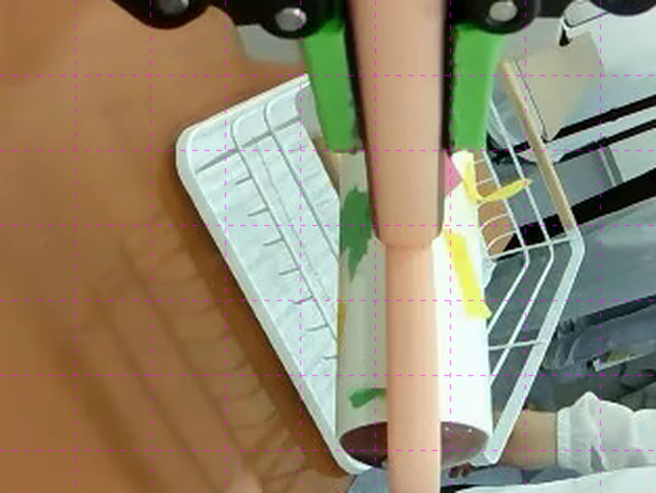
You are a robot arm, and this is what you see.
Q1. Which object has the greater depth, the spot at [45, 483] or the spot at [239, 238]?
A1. spot at [239, 238]

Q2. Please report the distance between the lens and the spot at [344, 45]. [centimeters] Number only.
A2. 12.4

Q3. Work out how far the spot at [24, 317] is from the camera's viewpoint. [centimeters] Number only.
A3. 43.0

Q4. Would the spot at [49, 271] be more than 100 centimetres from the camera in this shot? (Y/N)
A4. N.

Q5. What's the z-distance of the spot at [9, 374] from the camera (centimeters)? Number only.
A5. 41.0

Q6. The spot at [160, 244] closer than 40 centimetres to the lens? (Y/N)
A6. N.

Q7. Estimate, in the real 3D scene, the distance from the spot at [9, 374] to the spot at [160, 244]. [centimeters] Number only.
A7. 16.8

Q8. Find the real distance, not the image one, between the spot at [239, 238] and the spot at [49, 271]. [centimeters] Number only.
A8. 18.4

